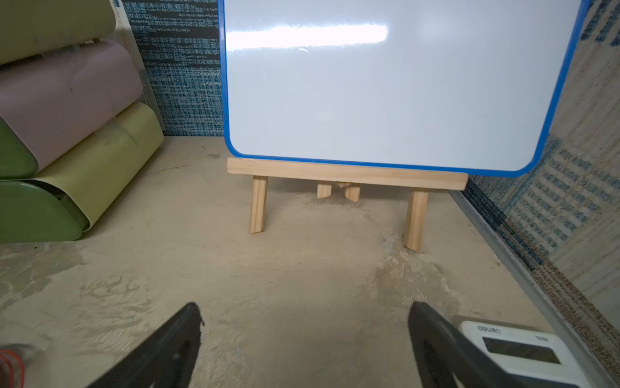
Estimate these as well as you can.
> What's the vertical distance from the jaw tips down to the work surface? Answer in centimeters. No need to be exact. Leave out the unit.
10
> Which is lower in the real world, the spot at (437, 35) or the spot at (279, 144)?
spot at (279, 144)
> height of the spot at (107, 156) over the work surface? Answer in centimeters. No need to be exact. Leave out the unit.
5
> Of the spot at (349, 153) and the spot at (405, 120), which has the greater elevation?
spot at (405, 120)
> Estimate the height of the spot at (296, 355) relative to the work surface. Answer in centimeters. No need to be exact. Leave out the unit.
0
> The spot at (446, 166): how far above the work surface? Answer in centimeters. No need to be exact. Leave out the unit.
9
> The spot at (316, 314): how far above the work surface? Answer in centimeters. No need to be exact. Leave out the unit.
0
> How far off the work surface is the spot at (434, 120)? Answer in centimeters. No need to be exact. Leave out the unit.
13
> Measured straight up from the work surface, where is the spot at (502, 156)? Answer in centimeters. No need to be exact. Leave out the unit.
10
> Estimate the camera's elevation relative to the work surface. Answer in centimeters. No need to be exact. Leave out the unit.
20
